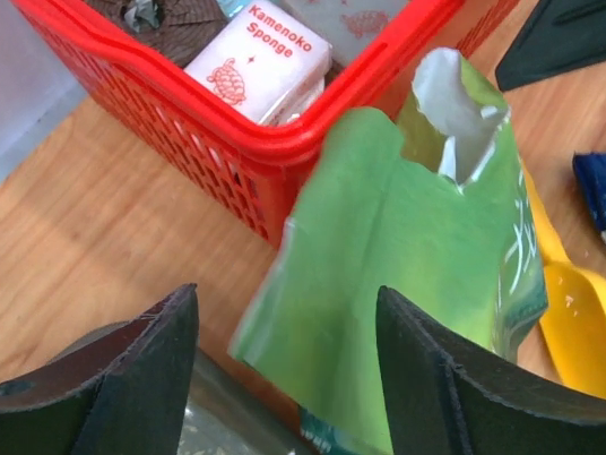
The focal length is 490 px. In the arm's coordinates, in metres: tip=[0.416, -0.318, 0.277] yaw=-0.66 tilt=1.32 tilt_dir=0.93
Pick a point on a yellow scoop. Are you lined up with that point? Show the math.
Yellow scoop: at (582, 320)
Spot straight below the gripper: (285, 297)
Gap right in the image ≈ 0.208 m
Gap up in the image ≈ 0.050 m (as if seen from straight overhead; perspective puts the point's pixel below the landing spot)
Image right, in the arm's axes = (cos(yaw), sin(yaw)) = (cos(-0.66), sin(-0.66)) = (0.790, -0.613)
Image up, in the arm's axes = (-sin(yaw), cos(yaw)) = (0.613, 0.790)
Move = gap right × image right + gap up × image up = 0.208 × (0.790, -0.613) + 0.050 × (0.613, 0.790) = (0.195, -0.088) m
New position = tip + move = (0.416, -0.318) + (0.195, -0.088) = (0.611, -0.406) m
Distance to move = √(0.195² + (-0.088)²) = 0.214 m
Lined up (within 0.02 m)? 0.214 ≥ 0.02, so no
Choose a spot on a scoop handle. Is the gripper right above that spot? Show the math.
Scoop handle: at (550, 241)
Spot straight below the gripper: (285, 297)
Gap right in the image ≈ 0.200 m
Gap up in the image ≈ 0.117 m
Image right, in the arm's axes = (cos(yaw), sin(yaw)) = (cos(-0.66), sin(-0.66)) = (0.790, -0.613)
Image up, in the arm's axes = (-sin(yaw), cos(yaw)) = (0.613, 0.790)
Move = gap right × image right + gap up × image up = 0.200 × (0.790, -0.613) + 0.117 × (0.613, 0.790) = (0.230, -0.030) m
New position = tip + move = (0.416, -0.318) + (0.230, -0.030) = (0.646, -0.348) m
Distance to move = √(0.230² + (-0.030)²) = 0.232 m
Lined up (within 0.02 m)? 0.232 ≥ 0.02, so no
